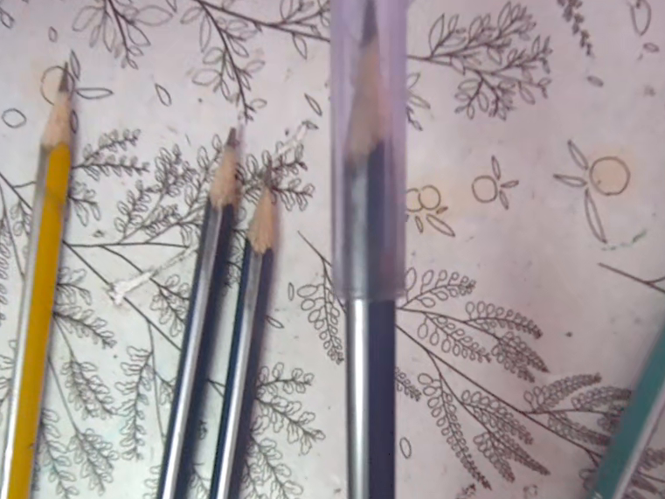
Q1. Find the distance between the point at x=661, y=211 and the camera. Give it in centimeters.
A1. around 13.0 cm

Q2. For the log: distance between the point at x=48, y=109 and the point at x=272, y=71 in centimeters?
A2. around 5.8 cm

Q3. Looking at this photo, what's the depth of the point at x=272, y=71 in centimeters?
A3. around 14.9 cm

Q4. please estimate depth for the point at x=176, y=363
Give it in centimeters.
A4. around 14.6 cm

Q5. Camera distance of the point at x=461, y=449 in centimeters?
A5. around 13.2 cm

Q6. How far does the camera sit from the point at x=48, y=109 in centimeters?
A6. around 15.9 cm

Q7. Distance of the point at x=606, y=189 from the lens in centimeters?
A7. around 13.3 cm

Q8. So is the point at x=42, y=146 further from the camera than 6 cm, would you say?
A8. yes

